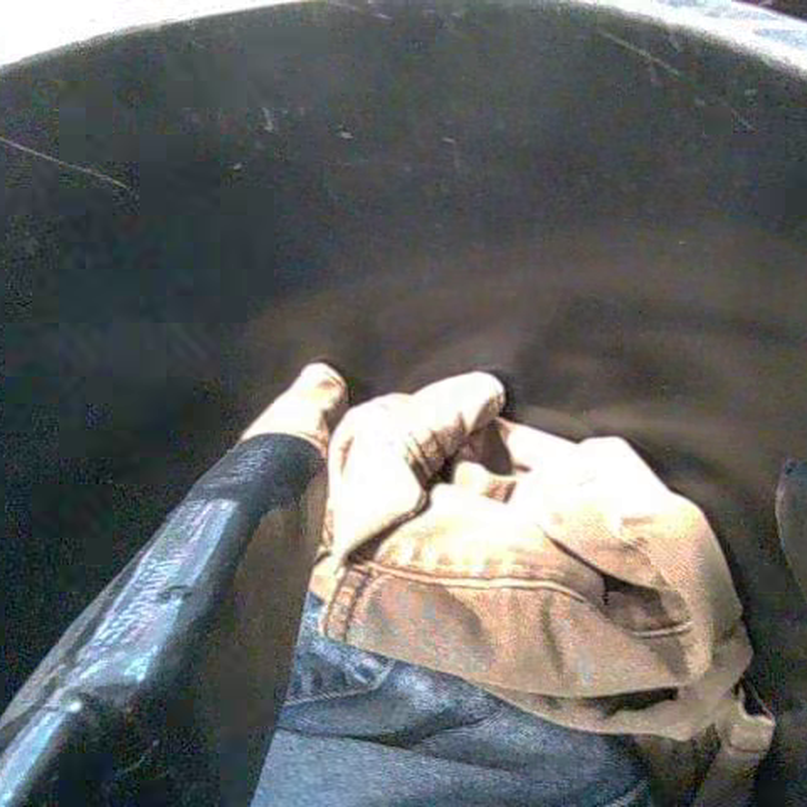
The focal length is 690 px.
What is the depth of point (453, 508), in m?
0.211
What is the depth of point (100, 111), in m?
0.159
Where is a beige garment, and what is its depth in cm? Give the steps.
Pixel: (513, 559)
Edges: (509, 701), (608, 439)
Apparent size = √((608 - 509)² + (701 - 439)²) = 280 px
Real size ≈ 8.7 cm
Distance = focal length · real size / apparent size = 690 · 8.7 / 280 = 21.4 cm
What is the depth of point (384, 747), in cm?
20.7
